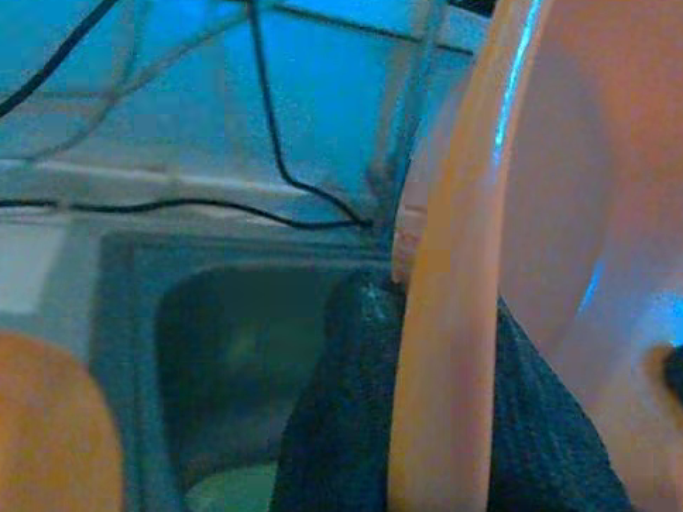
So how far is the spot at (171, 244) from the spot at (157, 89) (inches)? Around 5.2 in
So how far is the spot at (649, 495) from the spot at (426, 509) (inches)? Around 5.0 in
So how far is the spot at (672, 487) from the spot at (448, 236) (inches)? Around 5.5 in
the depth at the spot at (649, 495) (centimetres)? Around 15.3 cm
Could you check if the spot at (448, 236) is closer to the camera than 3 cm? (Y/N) N
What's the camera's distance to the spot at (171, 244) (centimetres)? Around 48.0 cm
